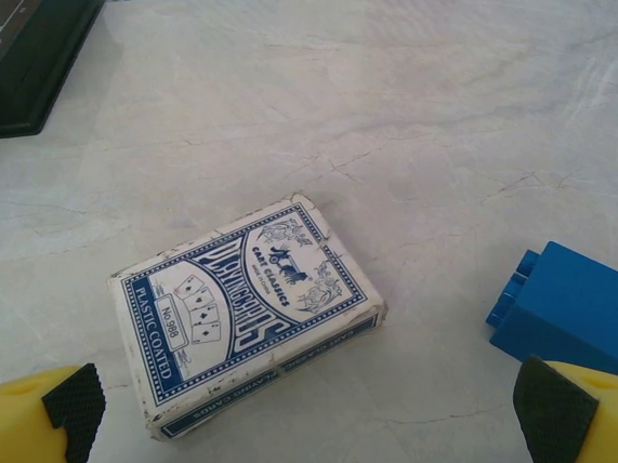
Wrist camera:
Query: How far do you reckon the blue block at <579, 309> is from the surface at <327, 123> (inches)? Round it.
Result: around 6 in
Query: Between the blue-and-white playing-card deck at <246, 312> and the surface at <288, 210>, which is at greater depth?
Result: the surface at <288, 210>
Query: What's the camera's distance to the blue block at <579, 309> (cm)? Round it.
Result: around 14 cm
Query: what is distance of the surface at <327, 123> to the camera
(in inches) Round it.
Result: around 10 in
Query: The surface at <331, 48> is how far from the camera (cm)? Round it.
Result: around 30 cm
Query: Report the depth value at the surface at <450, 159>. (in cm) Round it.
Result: around 22 cm
